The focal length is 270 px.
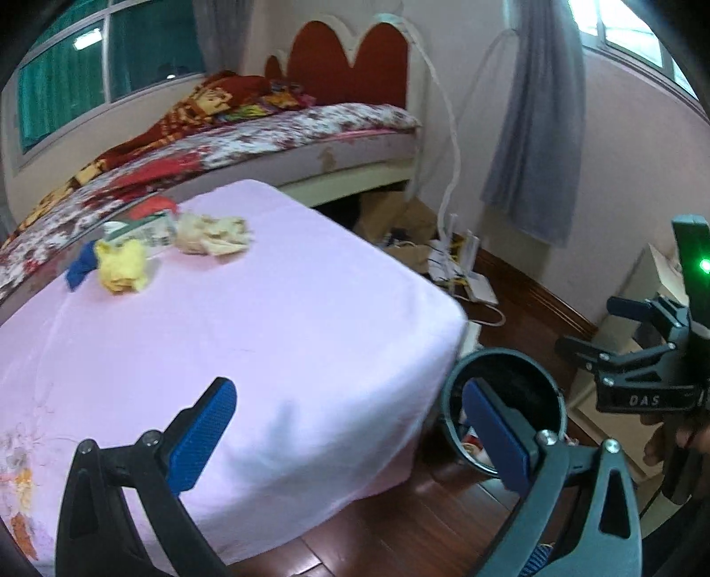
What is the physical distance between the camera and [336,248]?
12.06 inches

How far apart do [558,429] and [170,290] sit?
1.995 feet

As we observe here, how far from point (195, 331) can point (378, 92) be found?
1.164m

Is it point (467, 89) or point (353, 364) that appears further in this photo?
point (467, 89)

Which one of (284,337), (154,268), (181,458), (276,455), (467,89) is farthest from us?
(467,89)

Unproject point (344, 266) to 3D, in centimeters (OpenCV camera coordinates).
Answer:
(-0.2, -3.7, 28.1)

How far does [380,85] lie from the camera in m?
0.861

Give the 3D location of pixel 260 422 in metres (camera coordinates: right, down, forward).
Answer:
(-0.059, 0.082, 0.167)

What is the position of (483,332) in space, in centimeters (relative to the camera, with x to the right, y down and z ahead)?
(42.9, 9.4, 77.4)

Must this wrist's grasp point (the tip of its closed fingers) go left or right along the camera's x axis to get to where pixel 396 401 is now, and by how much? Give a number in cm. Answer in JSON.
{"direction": "right", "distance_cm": 4.0}

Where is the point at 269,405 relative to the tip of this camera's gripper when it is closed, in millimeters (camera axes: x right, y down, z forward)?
(-54, 38, 45)

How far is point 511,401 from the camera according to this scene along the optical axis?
46.9 centimetres

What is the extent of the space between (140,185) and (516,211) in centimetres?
97.9

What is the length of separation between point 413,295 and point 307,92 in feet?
5.086

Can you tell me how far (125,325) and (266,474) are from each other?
231mm

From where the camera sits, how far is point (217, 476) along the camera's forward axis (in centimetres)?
13.7

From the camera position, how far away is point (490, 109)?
0.651 m

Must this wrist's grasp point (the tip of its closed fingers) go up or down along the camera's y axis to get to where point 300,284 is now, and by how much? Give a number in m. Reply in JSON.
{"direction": "up", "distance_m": 0.053}

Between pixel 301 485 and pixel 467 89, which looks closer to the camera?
pixel 301 485

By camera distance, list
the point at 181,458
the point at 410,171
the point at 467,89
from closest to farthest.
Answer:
the point at 181,458
the point at 467,89
the point at 410,171

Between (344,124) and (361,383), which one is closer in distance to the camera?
(361,383)

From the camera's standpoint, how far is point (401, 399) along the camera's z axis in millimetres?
211

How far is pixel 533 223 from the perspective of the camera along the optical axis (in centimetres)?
59.9

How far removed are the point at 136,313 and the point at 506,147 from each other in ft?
2.878

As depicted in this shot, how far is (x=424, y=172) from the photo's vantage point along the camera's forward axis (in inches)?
39.66

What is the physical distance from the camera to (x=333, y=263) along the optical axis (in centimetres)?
28.6

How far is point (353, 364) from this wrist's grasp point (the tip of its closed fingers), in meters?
0.069
